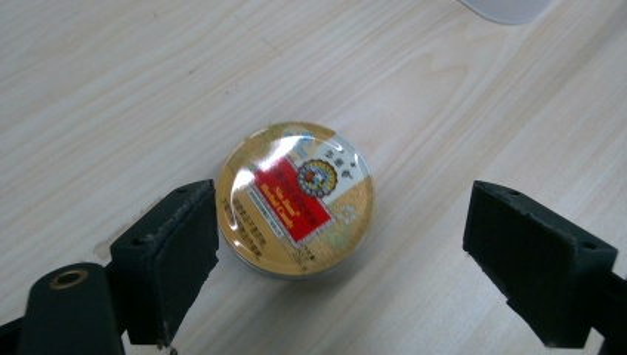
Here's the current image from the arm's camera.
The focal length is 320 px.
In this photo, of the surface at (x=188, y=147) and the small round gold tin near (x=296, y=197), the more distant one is the surface at (x=188, y=147).
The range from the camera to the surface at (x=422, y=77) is 8 inches.
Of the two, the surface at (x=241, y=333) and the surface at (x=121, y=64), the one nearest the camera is the surface at (x=241, y=333).
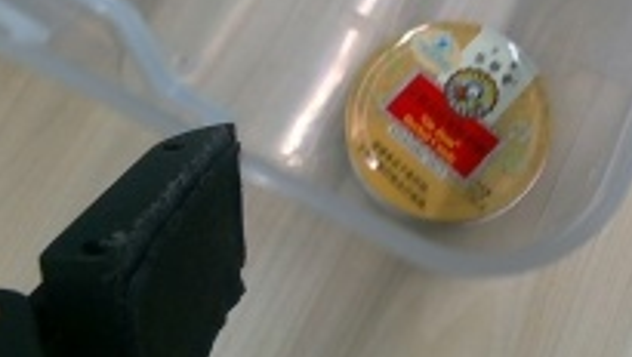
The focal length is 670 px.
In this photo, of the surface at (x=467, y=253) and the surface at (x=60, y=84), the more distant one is the surface at (x=60, y=84).
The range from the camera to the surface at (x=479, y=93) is 9 inches.
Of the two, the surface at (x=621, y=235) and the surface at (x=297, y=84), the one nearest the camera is the surface at (x=621, y=235).
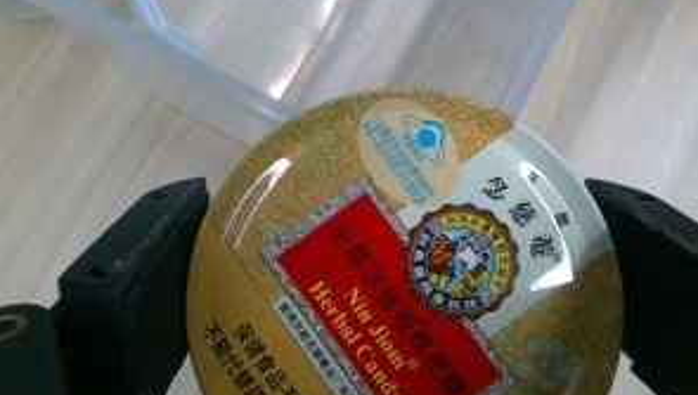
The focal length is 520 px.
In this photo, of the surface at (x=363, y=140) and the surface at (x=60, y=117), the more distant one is the surface at (x=60, y=117).
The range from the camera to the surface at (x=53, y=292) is 9 inches.
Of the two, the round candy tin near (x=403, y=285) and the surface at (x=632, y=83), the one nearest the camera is the round candy tin near (x=403, y=285).
